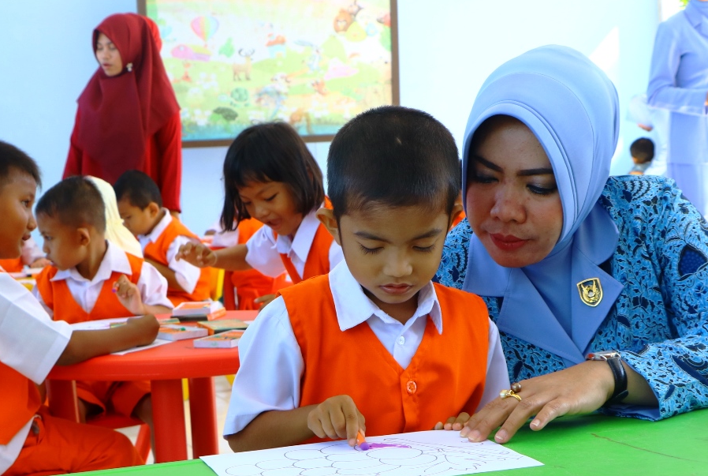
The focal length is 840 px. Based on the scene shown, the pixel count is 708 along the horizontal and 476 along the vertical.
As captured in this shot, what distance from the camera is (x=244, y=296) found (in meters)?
4.06

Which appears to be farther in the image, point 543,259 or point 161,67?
point 161,67

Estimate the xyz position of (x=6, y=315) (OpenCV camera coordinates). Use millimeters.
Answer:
(-820, 182, 1996)

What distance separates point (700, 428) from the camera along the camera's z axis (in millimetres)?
1124

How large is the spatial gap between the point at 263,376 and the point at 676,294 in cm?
71

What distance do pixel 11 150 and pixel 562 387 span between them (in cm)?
172

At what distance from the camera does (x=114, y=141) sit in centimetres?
475

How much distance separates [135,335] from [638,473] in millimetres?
1501

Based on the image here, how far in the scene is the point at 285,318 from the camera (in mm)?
1295

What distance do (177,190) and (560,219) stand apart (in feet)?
12.5

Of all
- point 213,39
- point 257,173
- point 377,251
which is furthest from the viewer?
point 213,39

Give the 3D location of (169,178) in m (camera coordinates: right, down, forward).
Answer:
(-1.08, -0.35, 4.95)

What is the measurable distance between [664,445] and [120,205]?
3347 millimetres

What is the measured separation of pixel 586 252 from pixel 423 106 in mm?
5286

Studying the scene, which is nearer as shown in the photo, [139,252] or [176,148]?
[139,252]

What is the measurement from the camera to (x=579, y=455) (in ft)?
3.30

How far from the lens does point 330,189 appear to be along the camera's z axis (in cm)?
141

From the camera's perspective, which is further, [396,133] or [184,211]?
[184,211]

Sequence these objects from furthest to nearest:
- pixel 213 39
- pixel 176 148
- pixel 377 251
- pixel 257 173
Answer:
pixel 213 39
pixel 176 148
pixel 257 173
pixel 377 251

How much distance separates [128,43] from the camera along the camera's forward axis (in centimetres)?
475

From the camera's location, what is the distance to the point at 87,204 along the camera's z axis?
283 centimetres

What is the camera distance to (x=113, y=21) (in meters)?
4.72

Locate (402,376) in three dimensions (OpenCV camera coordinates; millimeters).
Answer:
(75, 214, 1305)
